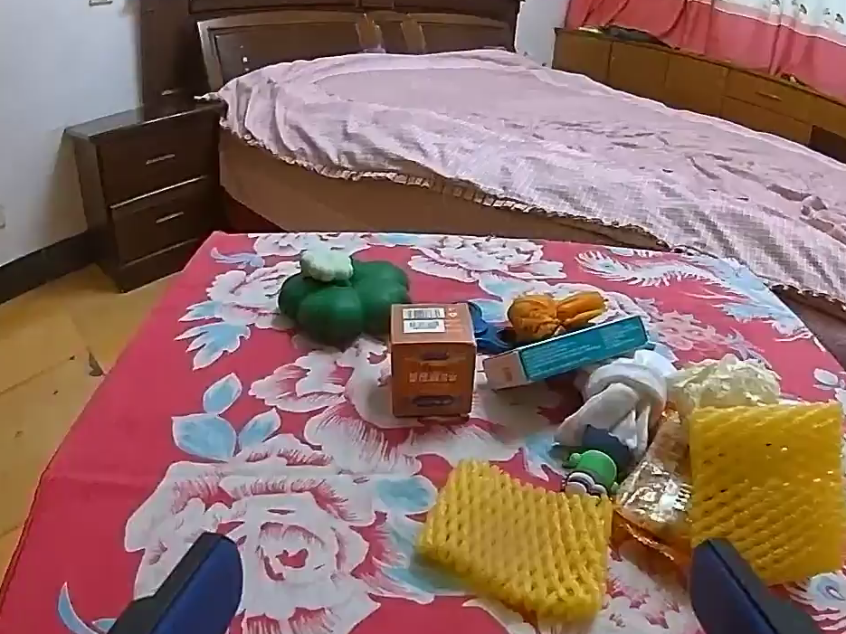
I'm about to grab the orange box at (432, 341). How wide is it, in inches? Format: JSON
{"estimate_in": 1.7}
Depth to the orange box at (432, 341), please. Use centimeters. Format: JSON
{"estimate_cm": 28.4}
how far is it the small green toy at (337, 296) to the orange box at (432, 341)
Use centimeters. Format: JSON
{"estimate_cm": 10.8}
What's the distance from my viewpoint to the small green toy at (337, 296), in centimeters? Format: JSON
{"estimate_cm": 36.0}
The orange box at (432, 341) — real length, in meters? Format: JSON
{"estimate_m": 0.061}
